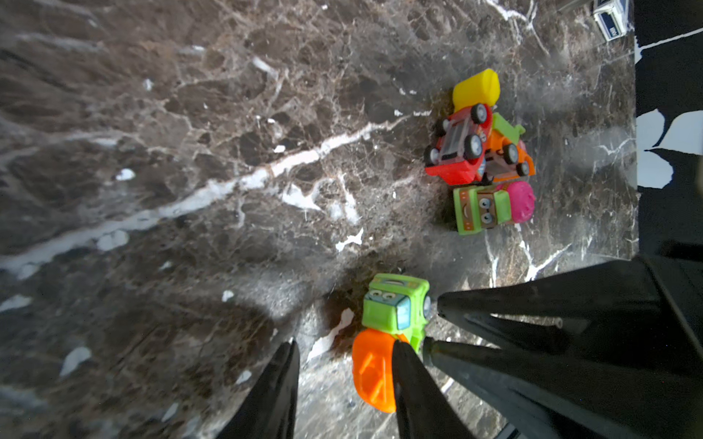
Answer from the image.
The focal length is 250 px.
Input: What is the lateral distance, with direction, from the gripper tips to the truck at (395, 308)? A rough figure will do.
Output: 2 centimeters right
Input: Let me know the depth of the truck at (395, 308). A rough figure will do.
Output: ~11 centimeters
